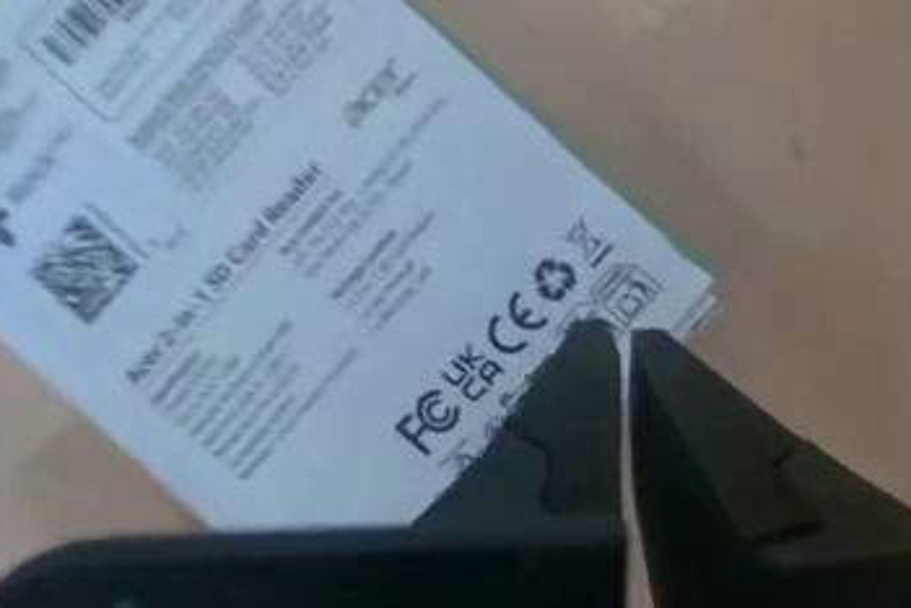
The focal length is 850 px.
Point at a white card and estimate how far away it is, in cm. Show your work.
Location: (198, 164)
Opposite edges: (99, 423), (446, 39)
Span in the image = √((446 − 99)² + (423 − 39)²) = 518 px
Actual span ≈ 8.2 cm
Depth = focal length × actual span / span in the image = 850 × 8.2 / 518 = 13.5 cm
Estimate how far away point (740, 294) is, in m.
0.15
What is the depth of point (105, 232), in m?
0.13
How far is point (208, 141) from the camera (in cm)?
13.4
